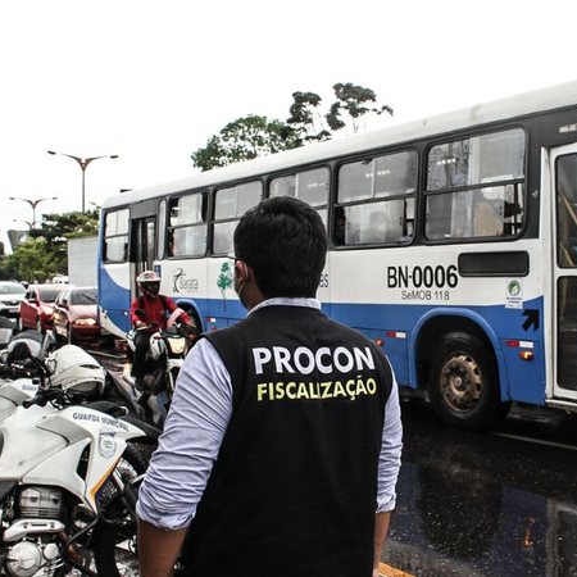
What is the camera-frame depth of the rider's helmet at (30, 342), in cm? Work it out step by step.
Edge pixels: (2, 352), (42, 342)
True span parallel to the image plane ≈ 24.4 cm
Apparent span = √((42 - 2)² + (352 - 342)²) = 41 px
Focal length ≈ 740 px
Depth = focal length × true span / apparent span = 740 × 24.4 / 41 = 440.4 cm
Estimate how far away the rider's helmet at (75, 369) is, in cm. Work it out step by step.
Edge pixels: (48, 370), (105, 370)
True span parallel to the image plane ≈ 30.9 cm
Apparent span = 105 - 48 = 57 px
Depth = focal length × true span / apparent span = 740 × 30.9 / 57 = 401.2 cm
